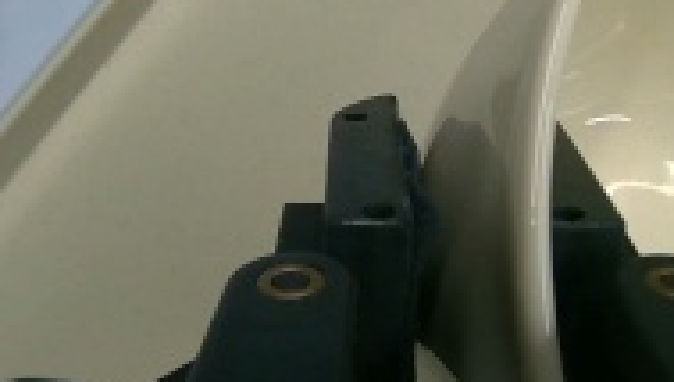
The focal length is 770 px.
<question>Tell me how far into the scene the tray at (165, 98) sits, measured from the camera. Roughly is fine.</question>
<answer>0.22 m or so.</answer>
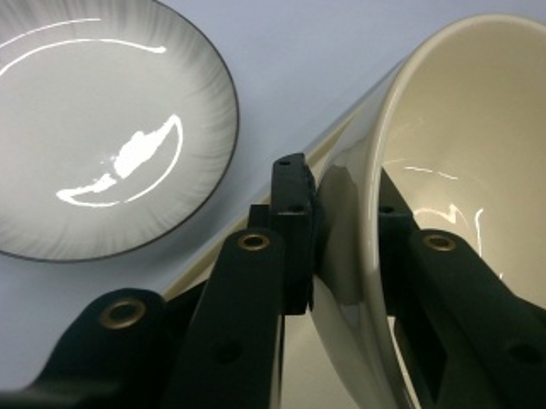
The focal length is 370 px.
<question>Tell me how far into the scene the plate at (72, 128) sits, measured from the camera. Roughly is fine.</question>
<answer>0.24 m or so.</answer>
